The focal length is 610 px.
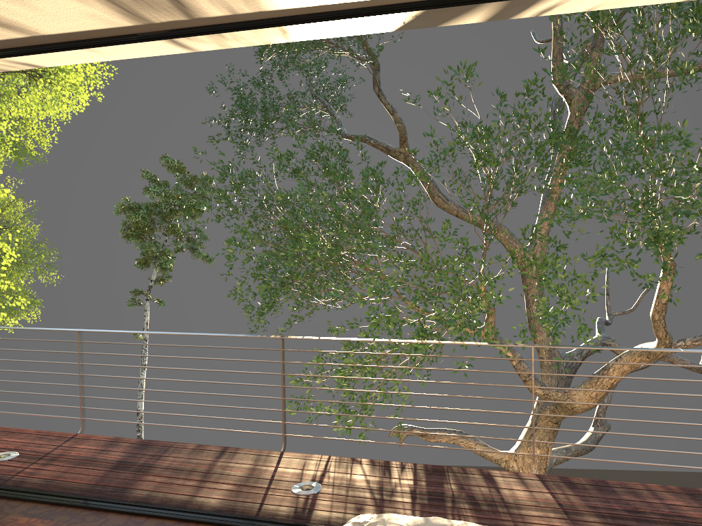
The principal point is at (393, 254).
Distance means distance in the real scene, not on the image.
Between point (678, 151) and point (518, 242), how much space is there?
6406mm

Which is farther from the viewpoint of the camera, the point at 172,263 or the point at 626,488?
the point at 172,263

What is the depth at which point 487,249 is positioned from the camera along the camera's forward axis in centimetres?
816

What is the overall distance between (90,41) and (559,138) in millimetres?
5006

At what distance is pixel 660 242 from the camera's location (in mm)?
5568

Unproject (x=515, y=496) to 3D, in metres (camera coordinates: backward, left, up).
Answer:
(-3.31, -0.66, -1.33)

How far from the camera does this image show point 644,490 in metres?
3.36

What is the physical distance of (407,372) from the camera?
7585mm

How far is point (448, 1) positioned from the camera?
267 centimetres

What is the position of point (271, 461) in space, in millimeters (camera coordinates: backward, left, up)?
(-3872, 783, -1330)

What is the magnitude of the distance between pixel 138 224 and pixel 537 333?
1681 cm

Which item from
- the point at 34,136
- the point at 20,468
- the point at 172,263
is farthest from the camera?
the point at 172,263

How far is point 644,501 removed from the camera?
127 inches

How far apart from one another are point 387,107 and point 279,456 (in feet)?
25.2

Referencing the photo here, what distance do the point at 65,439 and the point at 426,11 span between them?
3837 millimetres

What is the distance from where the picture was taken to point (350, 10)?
2.76 metres

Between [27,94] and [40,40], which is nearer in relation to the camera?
[40,40]

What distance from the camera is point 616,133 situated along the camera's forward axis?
21.5 ft

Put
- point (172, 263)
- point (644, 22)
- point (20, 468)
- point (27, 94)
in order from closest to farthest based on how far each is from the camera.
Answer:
point (20, 468) < point (644, 22) < point (27, 94) < point (172, 263)

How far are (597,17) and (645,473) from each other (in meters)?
22.8

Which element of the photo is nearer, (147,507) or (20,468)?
(147,507)

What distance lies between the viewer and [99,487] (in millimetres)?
3511

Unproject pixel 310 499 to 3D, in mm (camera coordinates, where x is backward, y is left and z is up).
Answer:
(-3313, 456, -1345)
